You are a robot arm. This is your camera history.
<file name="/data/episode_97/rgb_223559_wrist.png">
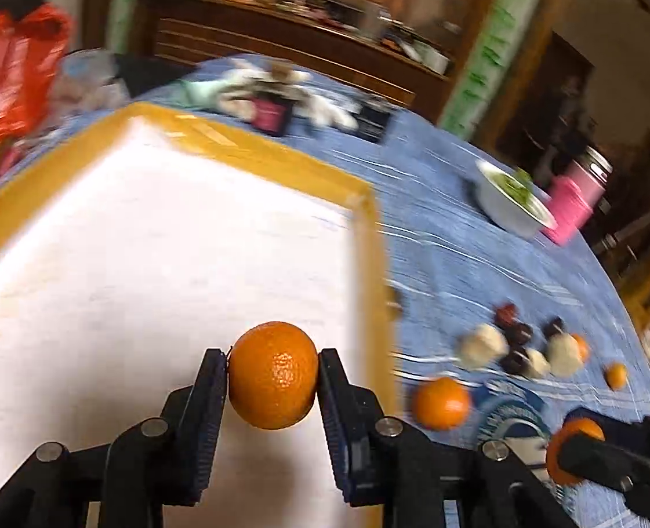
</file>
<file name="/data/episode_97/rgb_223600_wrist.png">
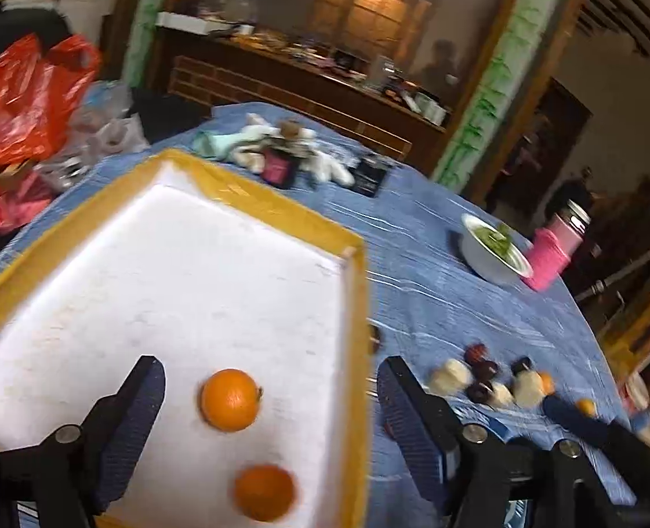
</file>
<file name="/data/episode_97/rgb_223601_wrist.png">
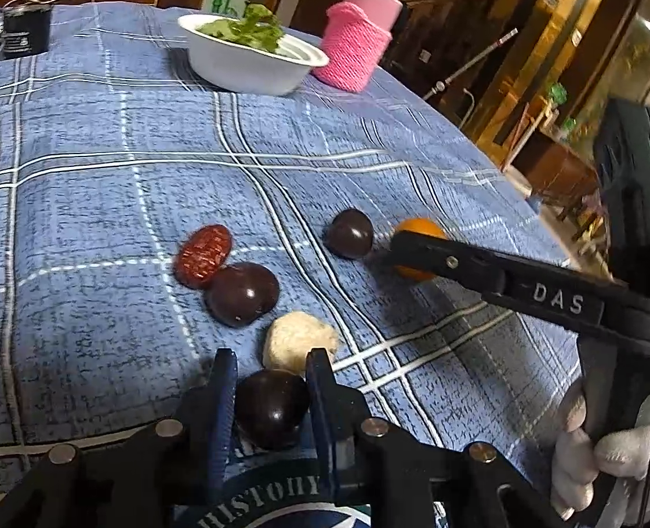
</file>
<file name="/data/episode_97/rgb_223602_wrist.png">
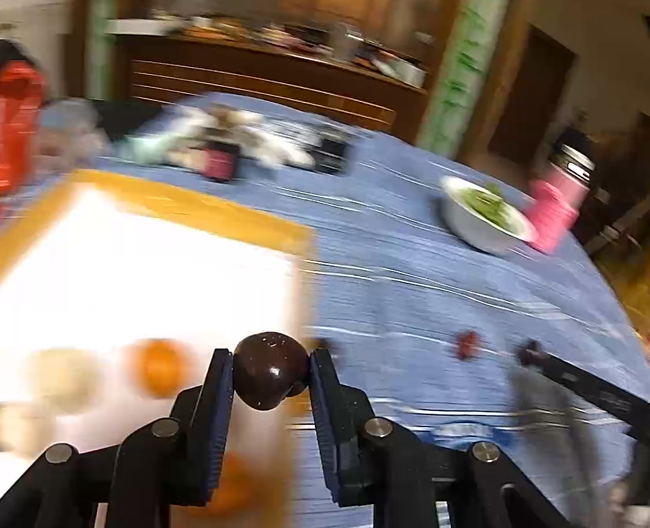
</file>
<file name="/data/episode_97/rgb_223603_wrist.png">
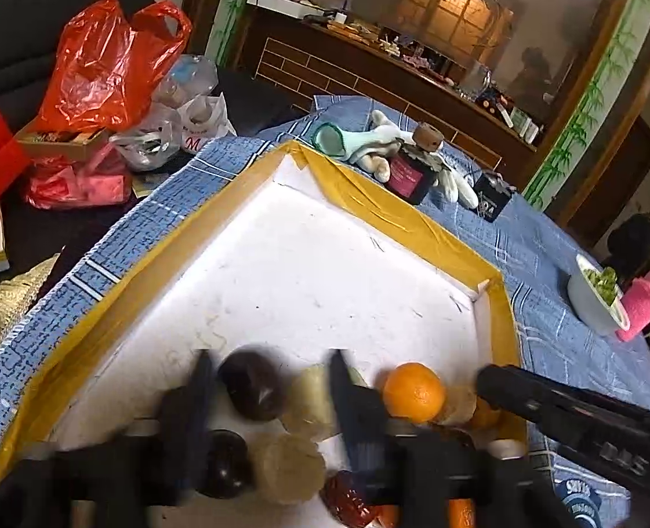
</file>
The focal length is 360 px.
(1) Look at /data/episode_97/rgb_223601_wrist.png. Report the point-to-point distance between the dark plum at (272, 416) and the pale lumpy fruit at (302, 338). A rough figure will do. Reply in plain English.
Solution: From the dark plum at (272, 416) to the pale lumpy fruit at (302, 338) it is 4 cm.
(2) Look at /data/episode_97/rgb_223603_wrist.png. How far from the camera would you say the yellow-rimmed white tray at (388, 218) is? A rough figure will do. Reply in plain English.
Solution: The yellow-rimmed white tray at (388, 218) is at a depth of 30 cm.
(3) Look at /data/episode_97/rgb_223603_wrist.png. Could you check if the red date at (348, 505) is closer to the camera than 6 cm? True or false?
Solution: false
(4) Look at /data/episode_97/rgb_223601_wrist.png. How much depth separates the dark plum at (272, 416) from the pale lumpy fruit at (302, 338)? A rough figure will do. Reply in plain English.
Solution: The distance from the camera to the pale lumpy fruit at (302, 338) exceeds that to the dark plum at (272, 416) by 3 cm.
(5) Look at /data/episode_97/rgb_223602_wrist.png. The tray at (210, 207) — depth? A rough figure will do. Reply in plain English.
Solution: Looking through the camera, the tray at (210, 207) is about 30 cm away.
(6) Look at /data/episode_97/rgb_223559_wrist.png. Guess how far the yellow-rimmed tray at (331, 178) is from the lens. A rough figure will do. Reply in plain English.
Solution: The yellow-rimmed tray at (331, 178) lies at roughly 31 cm from the camera.
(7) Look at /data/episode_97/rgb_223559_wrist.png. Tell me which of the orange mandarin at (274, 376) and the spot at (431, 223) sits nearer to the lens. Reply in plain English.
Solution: Of the spot at (431, 223) and the orange mandarin at (274, 376), the one nearer the lens is the orange mandarin at (274, 376).
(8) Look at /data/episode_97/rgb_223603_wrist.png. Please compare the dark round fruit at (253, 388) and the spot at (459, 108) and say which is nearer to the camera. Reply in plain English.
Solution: Of the dark round fruit at (253, 388) and the spot at (459, 108), the shallower in depth is the dark round fruit at (253, 388).
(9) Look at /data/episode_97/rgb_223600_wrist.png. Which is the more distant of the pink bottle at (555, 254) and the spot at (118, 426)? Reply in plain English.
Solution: Seen from the camera, of the pink bottle at (555, 254) and the spot at (118, 426) the further one is the pink bottle at (555, 254).
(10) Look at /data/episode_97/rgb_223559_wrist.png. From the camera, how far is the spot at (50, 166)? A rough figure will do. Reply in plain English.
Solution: Looking through the camera, the spot at (50, 166) is about 17 cm away.
